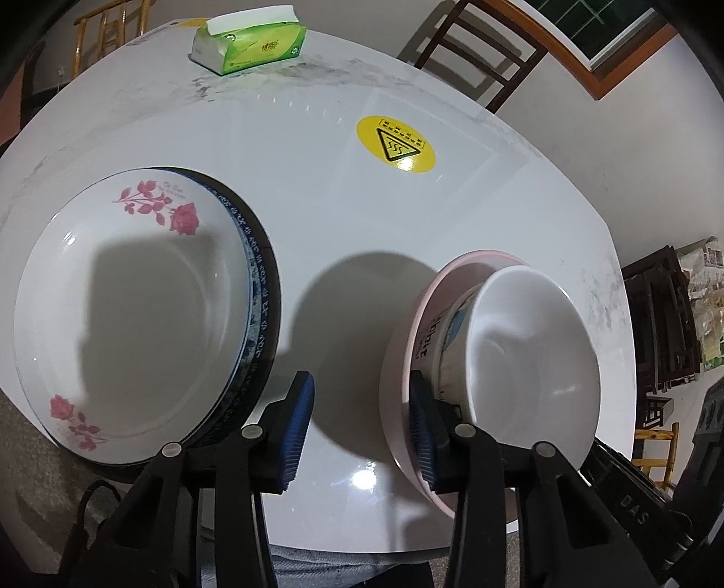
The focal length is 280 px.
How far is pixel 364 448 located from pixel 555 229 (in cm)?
43.3

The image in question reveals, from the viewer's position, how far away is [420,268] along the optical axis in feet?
0.734

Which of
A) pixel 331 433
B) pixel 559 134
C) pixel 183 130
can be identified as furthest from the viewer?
pixel 559 134

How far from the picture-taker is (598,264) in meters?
0.415

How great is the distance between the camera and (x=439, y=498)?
0.087 m

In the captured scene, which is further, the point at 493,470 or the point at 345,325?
the point at 345,325

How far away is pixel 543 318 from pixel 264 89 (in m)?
0.353

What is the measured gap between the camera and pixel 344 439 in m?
0.163

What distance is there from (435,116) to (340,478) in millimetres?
449

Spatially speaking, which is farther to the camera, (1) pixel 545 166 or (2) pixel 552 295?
(1) pixel 545 166

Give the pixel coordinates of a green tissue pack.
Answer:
(249, 40)

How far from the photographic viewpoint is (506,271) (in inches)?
4.43

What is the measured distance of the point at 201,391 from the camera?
0.124 meters

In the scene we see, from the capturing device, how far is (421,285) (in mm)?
219

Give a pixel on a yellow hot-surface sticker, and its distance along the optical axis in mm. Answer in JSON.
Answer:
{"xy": [396, 144], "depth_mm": 269}

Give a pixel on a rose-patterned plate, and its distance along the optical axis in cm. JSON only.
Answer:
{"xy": [131, 311], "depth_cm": 12.6}

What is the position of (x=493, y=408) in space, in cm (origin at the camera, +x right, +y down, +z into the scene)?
(8.2, 6.2, 15.0)

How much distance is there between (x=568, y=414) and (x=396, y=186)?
235 millimetres

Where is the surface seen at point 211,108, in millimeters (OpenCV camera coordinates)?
(-155, -206, 202)

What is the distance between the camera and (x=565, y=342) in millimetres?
136
